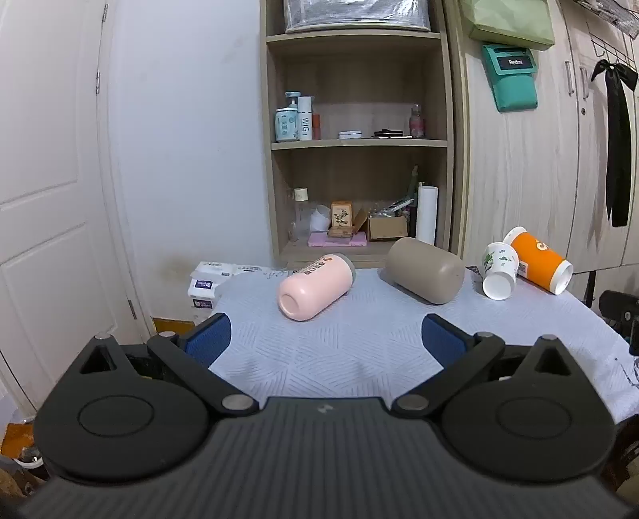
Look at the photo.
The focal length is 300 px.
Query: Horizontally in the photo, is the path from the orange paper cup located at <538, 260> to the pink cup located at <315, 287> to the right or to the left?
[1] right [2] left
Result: 2
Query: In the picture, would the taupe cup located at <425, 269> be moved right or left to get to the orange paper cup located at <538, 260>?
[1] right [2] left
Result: 1
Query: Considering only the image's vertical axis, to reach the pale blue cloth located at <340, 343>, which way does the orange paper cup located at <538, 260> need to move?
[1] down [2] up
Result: 1
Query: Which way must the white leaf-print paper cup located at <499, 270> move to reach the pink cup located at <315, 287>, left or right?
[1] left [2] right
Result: 1
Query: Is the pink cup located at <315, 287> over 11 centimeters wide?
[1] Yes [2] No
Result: 2
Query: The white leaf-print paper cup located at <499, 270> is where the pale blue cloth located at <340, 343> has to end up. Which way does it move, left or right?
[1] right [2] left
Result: 1
